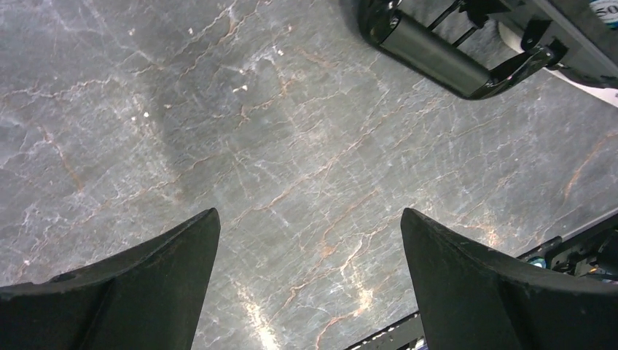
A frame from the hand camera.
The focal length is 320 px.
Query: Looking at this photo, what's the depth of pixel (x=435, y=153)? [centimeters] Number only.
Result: 27.2
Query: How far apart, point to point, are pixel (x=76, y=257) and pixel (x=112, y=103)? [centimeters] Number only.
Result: 10.7
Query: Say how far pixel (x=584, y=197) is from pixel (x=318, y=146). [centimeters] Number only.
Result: 35.2
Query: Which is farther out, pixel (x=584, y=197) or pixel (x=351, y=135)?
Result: pixel (x=584, y=197)
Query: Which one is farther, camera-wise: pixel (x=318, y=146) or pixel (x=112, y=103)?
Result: pixel (x=318, y=146)
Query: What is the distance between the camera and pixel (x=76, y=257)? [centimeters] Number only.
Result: 20.6
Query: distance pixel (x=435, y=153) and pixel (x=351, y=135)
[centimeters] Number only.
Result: 8.4
